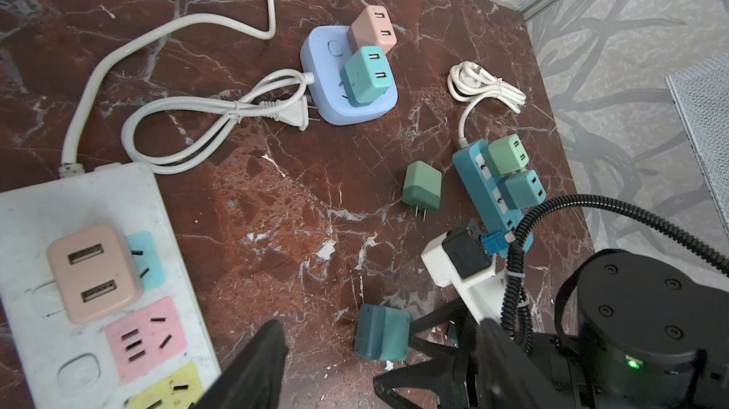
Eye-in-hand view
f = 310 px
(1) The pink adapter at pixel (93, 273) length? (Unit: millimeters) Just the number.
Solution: 41
